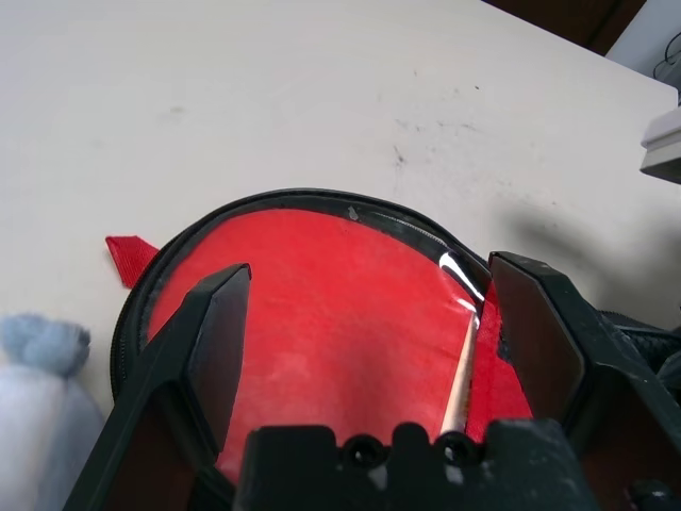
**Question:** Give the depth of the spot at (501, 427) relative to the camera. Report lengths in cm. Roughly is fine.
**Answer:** 6 cm

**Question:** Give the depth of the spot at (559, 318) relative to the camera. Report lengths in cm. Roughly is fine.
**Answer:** 9 cm

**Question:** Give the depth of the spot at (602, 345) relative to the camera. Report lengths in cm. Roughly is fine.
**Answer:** 8 cm

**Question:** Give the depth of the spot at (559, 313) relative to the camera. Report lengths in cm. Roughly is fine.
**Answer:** 9 cm

